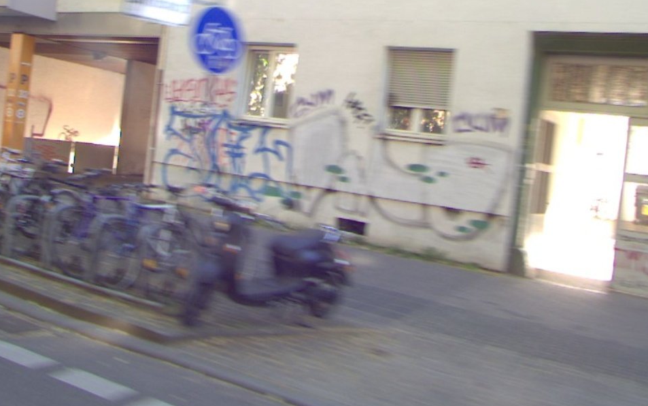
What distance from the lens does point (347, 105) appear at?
36.3 feet

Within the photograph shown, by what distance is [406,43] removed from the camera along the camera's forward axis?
1062 centimetres

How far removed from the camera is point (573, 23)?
9.59 metres

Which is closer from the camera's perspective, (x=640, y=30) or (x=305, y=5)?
(x=640, y=30)

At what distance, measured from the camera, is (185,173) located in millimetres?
12630

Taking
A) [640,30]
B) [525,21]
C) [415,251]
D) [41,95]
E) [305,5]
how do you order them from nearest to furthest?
[640,30]
[525,21]
[415,251]
[305,5]
[41,95]

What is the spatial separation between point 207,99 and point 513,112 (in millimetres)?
5512

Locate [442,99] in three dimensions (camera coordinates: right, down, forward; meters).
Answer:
(1.83, -1.57, 10.57)

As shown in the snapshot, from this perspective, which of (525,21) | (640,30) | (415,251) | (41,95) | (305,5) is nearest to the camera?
(640,30)

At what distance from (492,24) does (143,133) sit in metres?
11.9

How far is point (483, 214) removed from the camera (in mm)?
10247

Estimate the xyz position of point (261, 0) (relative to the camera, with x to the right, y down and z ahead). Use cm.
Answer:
(-113, -350, 1180)

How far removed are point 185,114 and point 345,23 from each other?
11.6 feet

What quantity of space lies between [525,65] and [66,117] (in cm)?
1635

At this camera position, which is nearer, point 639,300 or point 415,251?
point 639,300

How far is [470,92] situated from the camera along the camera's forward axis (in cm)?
1023

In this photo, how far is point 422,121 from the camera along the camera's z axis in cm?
1084

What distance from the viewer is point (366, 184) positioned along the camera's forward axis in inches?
433

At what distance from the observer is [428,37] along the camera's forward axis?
10.5 metres

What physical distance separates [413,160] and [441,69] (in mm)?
1426

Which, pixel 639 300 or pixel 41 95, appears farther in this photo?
pixel 41 95

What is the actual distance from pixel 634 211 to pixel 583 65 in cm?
213

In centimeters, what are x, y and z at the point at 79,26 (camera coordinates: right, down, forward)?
(-536, -370, 1409)
